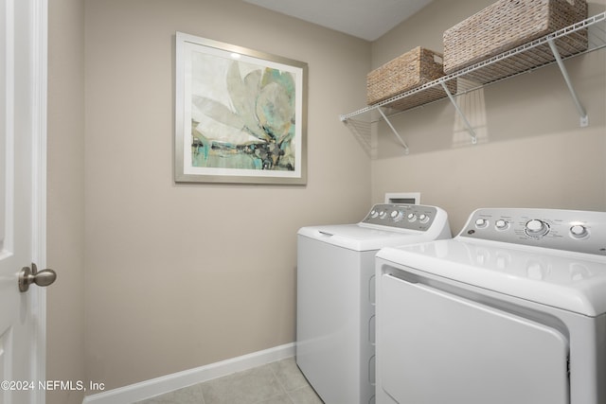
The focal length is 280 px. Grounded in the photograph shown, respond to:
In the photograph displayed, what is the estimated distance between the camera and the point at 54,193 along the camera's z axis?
1.00m

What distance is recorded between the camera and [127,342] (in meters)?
1.56

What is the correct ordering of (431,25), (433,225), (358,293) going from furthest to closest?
1. (431,25)
2. (433,225)
3. (358,293)

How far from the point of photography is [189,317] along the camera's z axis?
171 centimetres

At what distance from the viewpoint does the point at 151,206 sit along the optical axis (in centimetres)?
160

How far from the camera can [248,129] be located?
1.85m

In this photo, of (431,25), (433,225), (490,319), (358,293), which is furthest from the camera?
(431,25)

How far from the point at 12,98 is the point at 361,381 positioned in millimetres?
1575

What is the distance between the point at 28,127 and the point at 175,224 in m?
0.92

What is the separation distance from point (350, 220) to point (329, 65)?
1206 mm

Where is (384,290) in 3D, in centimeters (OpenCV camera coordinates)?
(32, 35, 112)

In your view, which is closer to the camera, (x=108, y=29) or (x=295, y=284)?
(x=108, y=29)

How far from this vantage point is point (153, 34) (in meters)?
1.60

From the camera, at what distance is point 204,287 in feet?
5.74

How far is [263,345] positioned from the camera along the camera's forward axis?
6.38ft

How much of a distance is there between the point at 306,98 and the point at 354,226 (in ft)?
3.20

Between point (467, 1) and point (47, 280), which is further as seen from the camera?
point (467, 1)

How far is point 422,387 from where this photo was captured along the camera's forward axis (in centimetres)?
95

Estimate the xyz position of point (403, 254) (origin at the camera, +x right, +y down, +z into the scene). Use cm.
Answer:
(38, 19, 106)

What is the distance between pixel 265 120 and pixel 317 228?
0.81 metres

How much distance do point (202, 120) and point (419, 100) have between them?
138 cm

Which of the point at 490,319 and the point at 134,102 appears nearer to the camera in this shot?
the point at 490,319

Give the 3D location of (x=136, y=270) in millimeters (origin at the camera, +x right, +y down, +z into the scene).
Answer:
(-929, 381, 1580)
